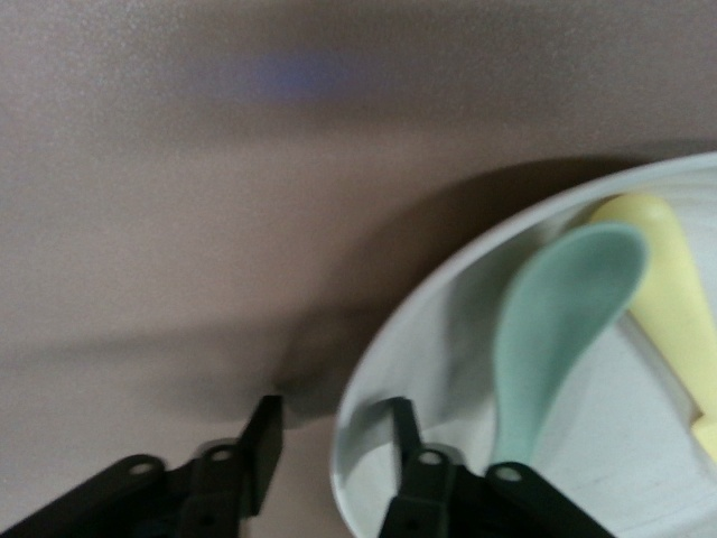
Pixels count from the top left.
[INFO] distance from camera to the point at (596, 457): 18.0 centimeters.
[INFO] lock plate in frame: No.
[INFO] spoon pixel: (560, 325)
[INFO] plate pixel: (448, 337)
